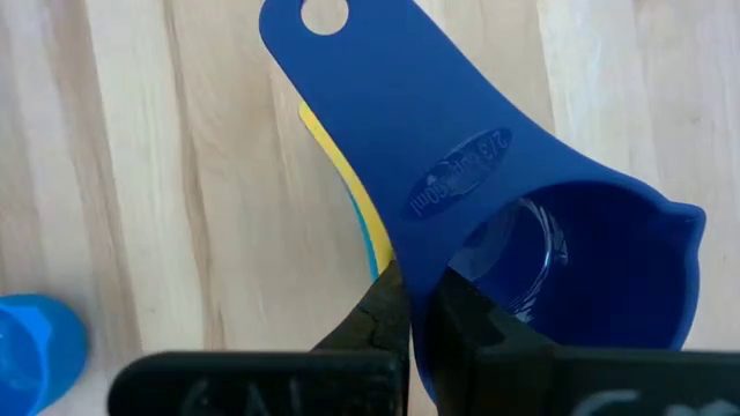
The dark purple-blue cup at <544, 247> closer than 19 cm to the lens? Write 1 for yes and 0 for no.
1
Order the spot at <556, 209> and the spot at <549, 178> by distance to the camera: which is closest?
The spot at <549, 178>.
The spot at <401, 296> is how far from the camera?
About 7.9 cm.
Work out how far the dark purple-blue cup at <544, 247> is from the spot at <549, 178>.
About 4.7 cm.
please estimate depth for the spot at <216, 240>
About 19.8 cm.
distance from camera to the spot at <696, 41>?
About 18.3 cm.
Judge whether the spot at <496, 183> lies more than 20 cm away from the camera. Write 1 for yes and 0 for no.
0
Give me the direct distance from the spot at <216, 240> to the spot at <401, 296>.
About 14.8 cm.
